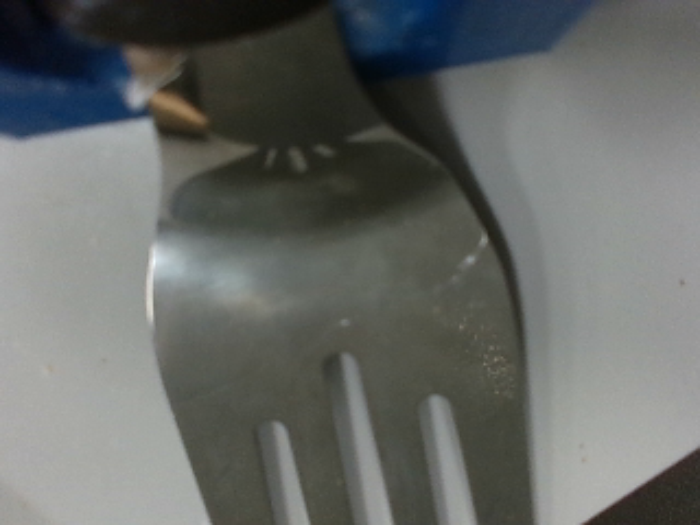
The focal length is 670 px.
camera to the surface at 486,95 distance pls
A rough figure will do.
3 inches, roughly.
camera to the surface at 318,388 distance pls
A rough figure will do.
3 inches, roughly.
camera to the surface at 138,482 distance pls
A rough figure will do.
4 inches, roughly.
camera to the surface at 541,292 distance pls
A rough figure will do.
3 inches, roughly.
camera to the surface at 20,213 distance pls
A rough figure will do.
3 inches, roughly.
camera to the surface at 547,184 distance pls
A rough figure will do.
3 inches, roughly.
